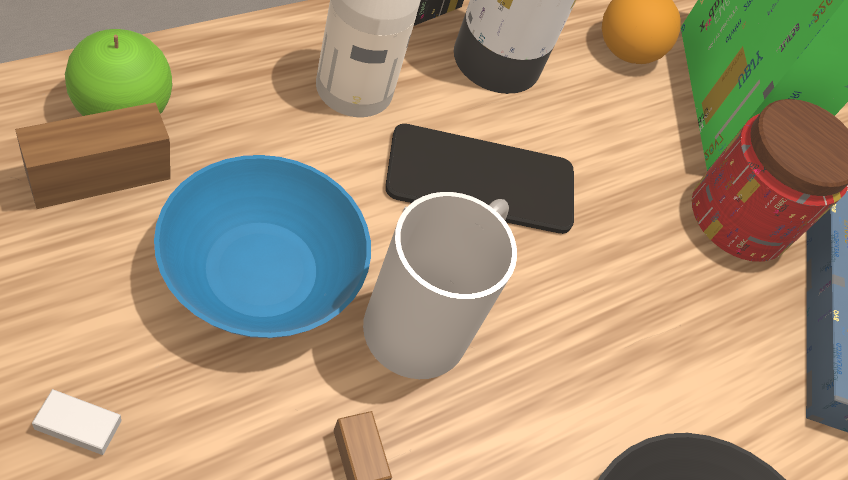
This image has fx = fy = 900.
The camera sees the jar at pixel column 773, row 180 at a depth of 62 cm.
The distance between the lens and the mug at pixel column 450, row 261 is 58 cm.
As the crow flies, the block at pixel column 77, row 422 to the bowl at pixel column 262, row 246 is 16 cm.
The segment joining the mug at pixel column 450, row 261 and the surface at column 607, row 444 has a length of 16 cm.
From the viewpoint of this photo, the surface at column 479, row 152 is 68 cm away.
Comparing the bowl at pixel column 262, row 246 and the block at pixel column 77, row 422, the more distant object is the bowl.
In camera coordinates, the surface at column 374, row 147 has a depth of 67 cm.
